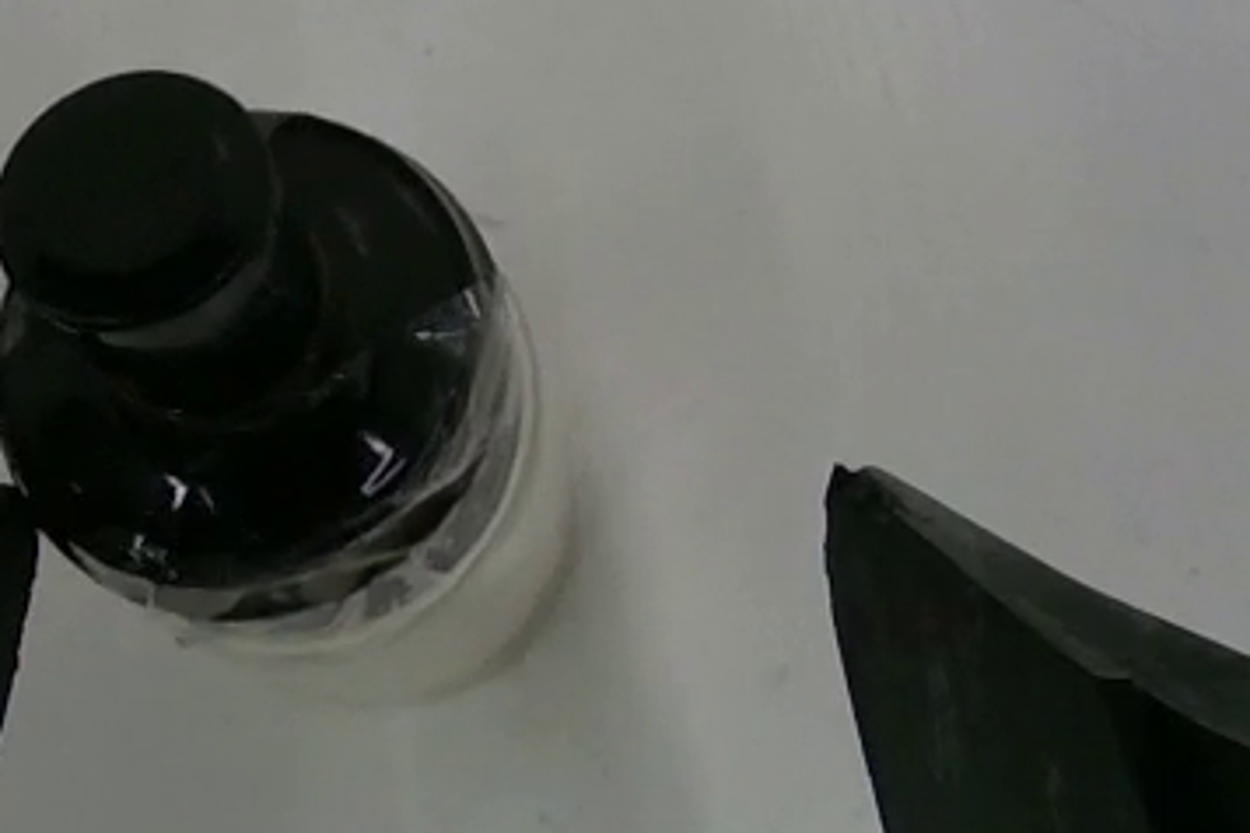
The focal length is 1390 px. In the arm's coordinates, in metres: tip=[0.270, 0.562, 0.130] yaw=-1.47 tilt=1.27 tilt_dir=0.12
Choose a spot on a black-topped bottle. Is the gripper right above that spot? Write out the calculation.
Black-topped bottle: at (271, 421)
Going straight down, the gripper lands at: (427, 507)
Error right in the image ≈ -0.014 m
Error up in the image ≈ 0.003 m
Image right, in the arm's axes = (cos(yaw), sin(yaw)) = (cos(-1.47), sin(-1.47)) = (0.101, -0.995)
Image up, in the arm's axes = (-sin(yaw), cos(yaw)) = (0.995, 0.101)
Move = error right × image right + error up × image up = -0.014 × (0.101, -0.995) + 0.003 × (0.995, 0.101) = (0.002, 0.014) m
Target = tip + move = (0.270, 0.562) + (0.002, 0.014) = (0.272, 0.576) m
Distance to move = √(0.002² + 0.014²) = 0.014 m
Lined up (within 0.02 m)? 0.014 < 0.02, so yes
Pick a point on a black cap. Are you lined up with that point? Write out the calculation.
Black cap: at (138, 194)
Going straight down, the gripper lands at: (427, 507)
Error right in the image ≈ -0.020 m
Error up in the image ≈ 0.014 m
Image right, in the arm's axes = (cos(yaw), sin(yaw)) = (cos(-1.47), sin(-1.47)) = (0.101, -0.995)
Image up, in the arm's axes = (-sin(yaw), cos(yaw)) = (0.995, 0.101)
Move = error right × image right + error up × image up = -0.020 × (0.101, -0.995) + 0.014 × (0.995, 0.101) = (0.012, 0.021) m
Target = tip + move = (0.270, 0.562) + (0.012, 0.021) = (0.282, 0.583) m
Distance to move = √(0.012² + 0.021²) = 0.024 m
Lined up (within 0.02 m)? 0.024 ≥ 0.02, so no
